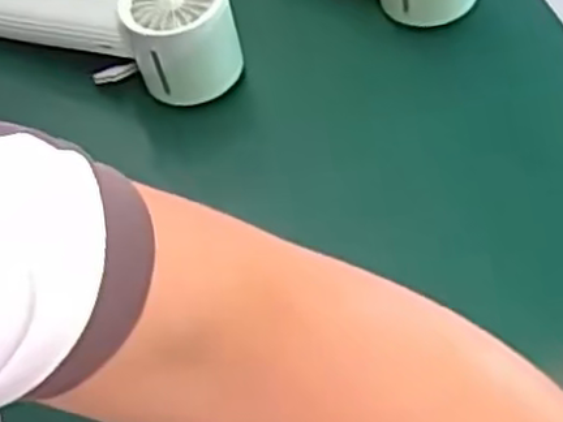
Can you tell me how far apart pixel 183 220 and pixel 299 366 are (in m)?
0.06

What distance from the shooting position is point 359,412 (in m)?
0.30

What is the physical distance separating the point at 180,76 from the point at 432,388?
29.8cm

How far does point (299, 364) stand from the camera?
303 mm

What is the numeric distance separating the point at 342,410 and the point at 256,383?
0.03 metres

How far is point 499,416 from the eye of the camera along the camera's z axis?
0.966ft

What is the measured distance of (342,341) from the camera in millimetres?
301

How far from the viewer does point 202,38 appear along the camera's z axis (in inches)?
20.50

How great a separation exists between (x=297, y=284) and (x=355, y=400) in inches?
1.68

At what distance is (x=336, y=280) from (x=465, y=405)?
5.9cm

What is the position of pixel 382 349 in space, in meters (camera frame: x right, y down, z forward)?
(0.033, 0.045, 0.301)

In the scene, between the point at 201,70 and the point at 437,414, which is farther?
the point at 201,70

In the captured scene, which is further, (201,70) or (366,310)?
(201,70)

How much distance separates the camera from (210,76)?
0.55m

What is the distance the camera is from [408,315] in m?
0.31

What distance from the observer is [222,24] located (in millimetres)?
526

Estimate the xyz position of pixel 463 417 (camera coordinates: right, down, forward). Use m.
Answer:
(0.059, 0.067, 0.297)

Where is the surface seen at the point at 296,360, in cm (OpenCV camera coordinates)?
(0.5, 4.9, 30.3)

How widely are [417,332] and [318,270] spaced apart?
3.9cm

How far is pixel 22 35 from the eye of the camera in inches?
22.90

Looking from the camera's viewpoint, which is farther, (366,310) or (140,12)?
(140,12)
